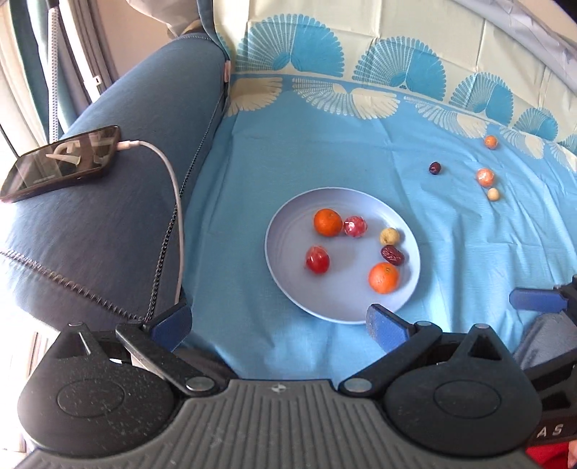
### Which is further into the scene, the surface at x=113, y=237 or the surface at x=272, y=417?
the surface at x=113, y=237

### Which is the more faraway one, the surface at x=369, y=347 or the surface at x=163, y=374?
the surface at x=369, y=347

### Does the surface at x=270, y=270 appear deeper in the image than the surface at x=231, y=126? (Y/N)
N

